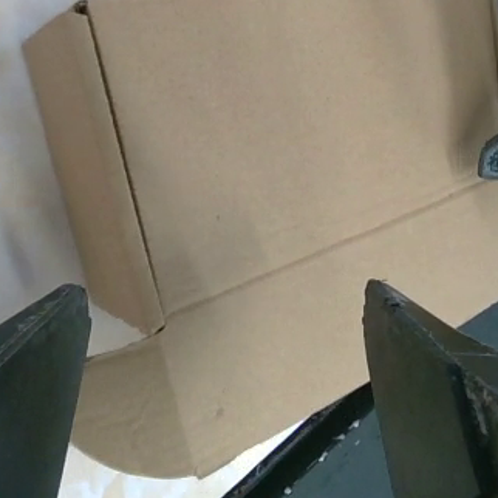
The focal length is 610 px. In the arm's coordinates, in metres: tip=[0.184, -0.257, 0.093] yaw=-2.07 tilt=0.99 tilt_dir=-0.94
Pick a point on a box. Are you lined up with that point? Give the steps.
Box: at (265, 143)
Going straight down, the gripper lands at: (173, 287)
Gap right in the picture ≈ 0.031 m
Gap up in the picture ≈ 0.042 m
Picture right, in the arm's axes = (cos(yaw), sin(yaw)) = (cos(-2.07), sin(-2.07)) = (-0.479, -0.878)
Picture up, in the arm's axes = (-sin(yaw), cos(yaw)) = (0.878, -0.479)
Move = gap right * picture right + gap up * picture up = 0.031 * (-0.479, -0.878) + 0.042 * (0.878, -0.479) = (0.022, -0.047) m
New position = tip + move = (0.184, -0.257) + (0.022, -0.047) = (0.206, -0.304) m
Distance to move = sqrt(0.022^2 + (-0.047)^2) = 0.052 m
Lined up (within 0.02 m)? 0.052 >= 0.02, so no
